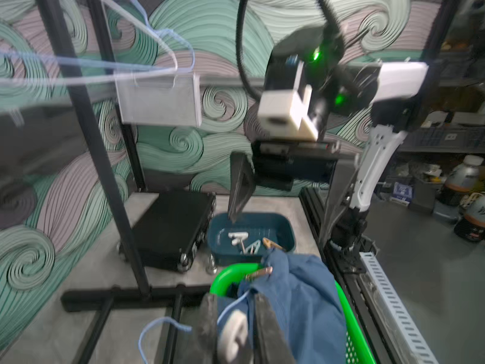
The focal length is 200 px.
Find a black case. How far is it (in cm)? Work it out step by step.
Location: (170, 229)
Endpoints: (137, 221), (206, 234)
Apparent size = sqrt((206 - 137)^2 + (234 - 221)^2) = 70 px
Real size ≈ 21.7 cm
Distance = focal length * real size / apparent size = 200 * 21.7 / 70 = 62.0 cm
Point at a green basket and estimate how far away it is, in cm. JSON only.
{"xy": [356, 338], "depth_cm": 34.5}
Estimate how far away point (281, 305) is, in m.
0.323
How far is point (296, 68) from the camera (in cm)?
16.7
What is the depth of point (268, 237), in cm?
65.3
